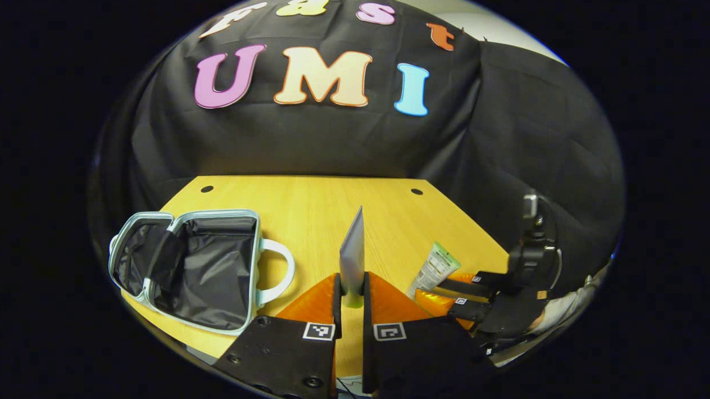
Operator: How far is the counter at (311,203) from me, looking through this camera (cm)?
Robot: 55.1 cm
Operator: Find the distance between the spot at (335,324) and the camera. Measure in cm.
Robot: 6.7 cm
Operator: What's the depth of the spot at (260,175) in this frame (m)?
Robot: 0.669 m
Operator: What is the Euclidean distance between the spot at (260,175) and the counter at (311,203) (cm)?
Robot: 30.9 cm
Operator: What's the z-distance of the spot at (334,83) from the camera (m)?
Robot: 0.519 m
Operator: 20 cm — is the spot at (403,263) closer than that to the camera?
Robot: No
